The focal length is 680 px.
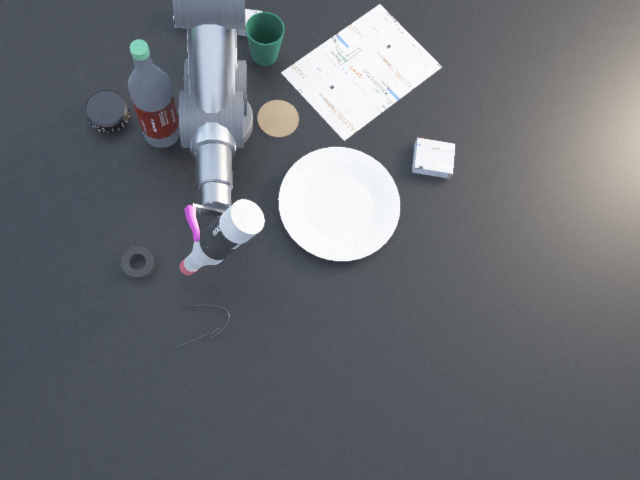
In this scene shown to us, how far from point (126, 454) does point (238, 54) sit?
2.805 ft

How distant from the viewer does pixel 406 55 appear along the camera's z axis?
1530 millimetres

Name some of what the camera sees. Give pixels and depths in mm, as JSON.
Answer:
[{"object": "bottle", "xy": [152, 98], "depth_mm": 1224}, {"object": "plate", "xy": [339, 204], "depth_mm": 1396}]

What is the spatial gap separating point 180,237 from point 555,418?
80.9cm

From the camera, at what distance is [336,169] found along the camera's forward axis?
55.80 inches

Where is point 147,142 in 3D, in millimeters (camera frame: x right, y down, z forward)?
(-357, -202, 1405)

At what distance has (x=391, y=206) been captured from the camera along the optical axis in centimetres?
139.1

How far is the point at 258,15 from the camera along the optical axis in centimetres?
141.9

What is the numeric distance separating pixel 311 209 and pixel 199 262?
0.304 m

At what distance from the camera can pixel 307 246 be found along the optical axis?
134.3 centimetres

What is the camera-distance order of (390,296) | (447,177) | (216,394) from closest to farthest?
(216,394) → (390,296) → (447,177)

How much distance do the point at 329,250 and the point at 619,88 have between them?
0.790 m

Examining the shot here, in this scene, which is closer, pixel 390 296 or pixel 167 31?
pixel 390 296

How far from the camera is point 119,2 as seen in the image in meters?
1.504

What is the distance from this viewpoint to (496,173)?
145.7 cm

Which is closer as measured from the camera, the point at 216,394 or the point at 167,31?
the point at 216,394

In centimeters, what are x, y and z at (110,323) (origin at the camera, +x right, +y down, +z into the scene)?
(-39.6, 15.8, 128.1)

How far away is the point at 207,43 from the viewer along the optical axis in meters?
1.132
